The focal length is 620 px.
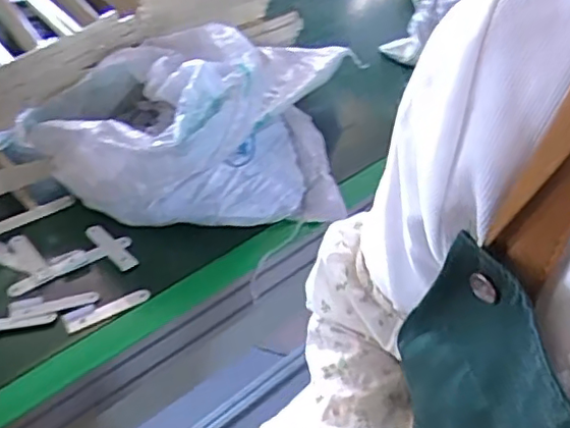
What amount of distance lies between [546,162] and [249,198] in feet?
2.001

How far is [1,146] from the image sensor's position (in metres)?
0.911

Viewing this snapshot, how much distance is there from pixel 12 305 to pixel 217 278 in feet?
0.786

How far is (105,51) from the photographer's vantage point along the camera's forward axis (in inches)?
33.42

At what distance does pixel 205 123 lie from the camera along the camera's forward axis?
710 mm

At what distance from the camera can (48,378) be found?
0.641 meters

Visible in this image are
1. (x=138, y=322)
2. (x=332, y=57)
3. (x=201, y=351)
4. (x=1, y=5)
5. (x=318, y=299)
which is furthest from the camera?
(x=1, y=5)

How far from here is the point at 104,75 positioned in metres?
0.836

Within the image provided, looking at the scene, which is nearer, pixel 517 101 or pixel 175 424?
pixel 517 101

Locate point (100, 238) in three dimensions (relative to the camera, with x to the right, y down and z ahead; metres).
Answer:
(-0.240, 0.032, 0.796)

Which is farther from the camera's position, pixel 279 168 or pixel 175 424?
pixel 175 424

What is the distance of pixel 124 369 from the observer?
68.6 centimetres

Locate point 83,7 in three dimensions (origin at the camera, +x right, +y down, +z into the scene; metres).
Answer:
(-0.383, -0.393, 1.166)

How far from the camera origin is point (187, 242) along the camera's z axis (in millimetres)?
799

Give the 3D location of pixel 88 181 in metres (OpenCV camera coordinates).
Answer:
(-0.247, -0.040, 0.766)

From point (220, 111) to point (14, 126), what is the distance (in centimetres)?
36.7

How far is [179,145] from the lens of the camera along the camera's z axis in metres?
0.698

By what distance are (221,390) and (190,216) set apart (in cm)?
70.4

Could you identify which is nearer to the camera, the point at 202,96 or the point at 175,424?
the point at 202,96

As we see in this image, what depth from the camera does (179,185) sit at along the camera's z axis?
76.5 cm

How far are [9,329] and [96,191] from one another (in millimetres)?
194

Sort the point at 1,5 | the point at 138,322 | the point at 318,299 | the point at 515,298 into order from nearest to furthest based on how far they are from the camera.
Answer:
the point at 515,298 → the point at 318,299 → the point at 138,322 → the point at 1,5

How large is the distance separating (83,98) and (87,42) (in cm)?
7.6
